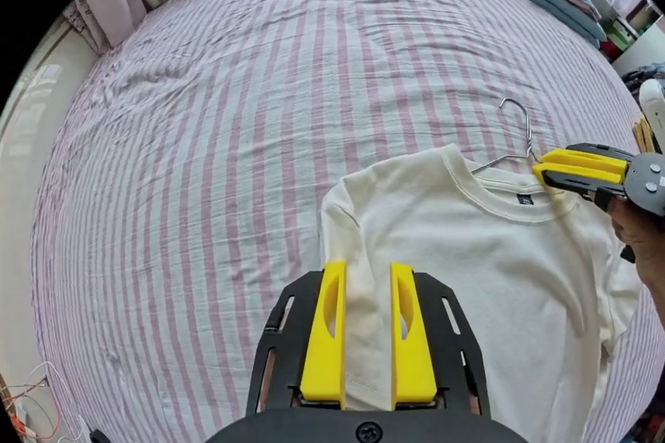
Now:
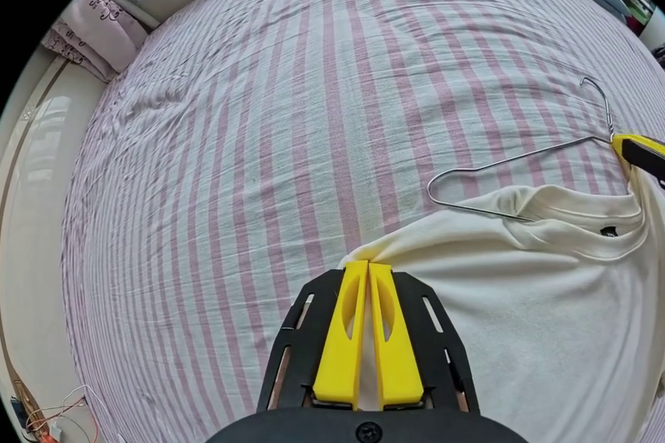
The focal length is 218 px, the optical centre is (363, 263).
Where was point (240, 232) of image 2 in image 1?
[231, 181]
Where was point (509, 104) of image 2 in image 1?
[450, 103]
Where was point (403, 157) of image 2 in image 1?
[365, 133]
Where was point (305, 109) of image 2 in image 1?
[295, 94]
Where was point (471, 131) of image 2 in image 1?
[417, 120]
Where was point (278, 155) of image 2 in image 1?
[270, 124]
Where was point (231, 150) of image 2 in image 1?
[229, 119]
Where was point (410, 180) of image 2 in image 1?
[368, 149]
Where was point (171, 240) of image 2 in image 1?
[163, 190]
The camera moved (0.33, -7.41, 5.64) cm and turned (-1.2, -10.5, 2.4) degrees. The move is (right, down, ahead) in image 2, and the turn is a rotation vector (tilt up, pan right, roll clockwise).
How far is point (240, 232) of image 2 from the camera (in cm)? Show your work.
In image 1: (231, 181)
Lens distortion: too large to triangulate
Estimated depth ~ 21.7 cm
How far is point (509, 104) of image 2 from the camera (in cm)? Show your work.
In image 1: (450, 103)
Lens distortion: too large to triangulate
Estimated depth ~ 17.2 cm
